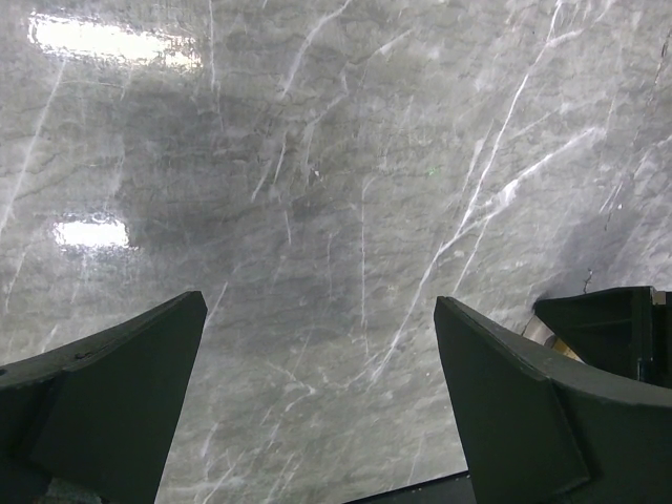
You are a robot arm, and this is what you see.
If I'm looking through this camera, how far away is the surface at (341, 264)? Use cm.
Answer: about 25.7 cm
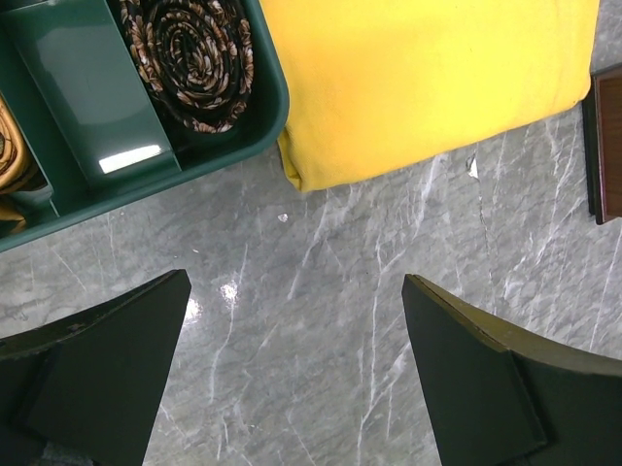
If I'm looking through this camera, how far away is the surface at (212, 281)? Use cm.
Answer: about 28.4 cm
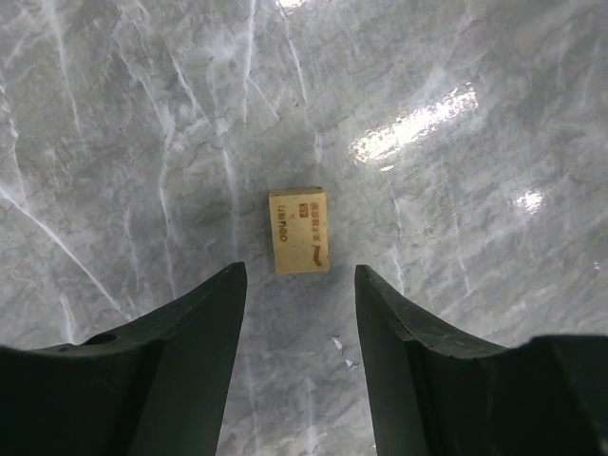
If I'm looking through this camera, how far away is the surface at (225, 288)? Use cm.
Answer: about 11.6 cm
